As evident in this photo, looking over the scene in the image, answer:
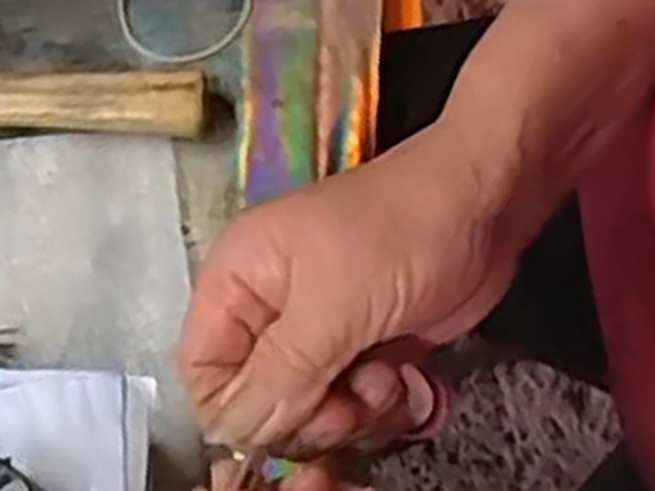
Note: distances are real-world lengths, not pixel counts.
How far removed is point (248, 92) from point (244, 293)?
0.17 metres

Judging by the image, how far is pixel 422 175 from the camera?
326 mm

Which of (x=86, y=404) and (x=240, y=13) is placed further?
(x=240, y=13)

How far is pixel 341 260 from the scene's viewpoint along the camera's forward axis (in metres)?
0.31

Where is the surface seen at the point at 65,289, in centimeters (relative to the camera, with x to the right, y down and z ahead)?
(-9.6, 1.6, 44.6)

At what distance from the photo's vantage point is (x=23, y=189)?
462mm

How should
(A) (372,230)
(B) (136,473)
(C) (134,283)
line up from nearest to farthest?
(A) (372,230), (B) (136,473), (C) (134,283)

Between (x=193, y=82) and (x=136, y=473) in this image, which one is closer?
(x=136, y=473)

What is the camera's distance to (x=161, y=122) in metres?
0.46

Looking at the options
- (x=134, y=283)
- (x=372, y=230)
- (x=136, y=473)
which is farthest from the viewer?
(x=134, y=283)

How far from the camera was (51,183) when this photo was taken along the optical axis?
46.1 centimetres

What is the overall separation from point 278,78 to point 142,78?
0.06m

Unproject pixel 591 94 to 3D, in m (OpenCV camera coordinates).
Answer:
(0.075, -0.043, 0.344)

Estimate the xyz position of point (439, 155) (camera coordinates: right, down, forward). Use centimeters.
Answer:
(3.0, -2.5, 33.0)

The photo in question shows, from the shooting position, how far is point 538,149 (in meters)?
0.33

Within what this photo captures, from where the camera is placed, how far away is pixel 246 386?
325 millimetres

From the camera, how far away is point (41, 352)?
1.441ft

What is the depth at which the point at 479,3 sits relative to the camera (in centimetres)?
108.3

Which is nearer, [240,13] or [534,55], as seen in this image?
[534,55]

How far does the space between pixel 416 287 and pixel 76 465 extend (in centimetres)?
13.5

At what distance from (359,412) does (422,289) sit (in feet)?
0.14

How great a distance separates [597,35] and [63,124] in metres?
0.21
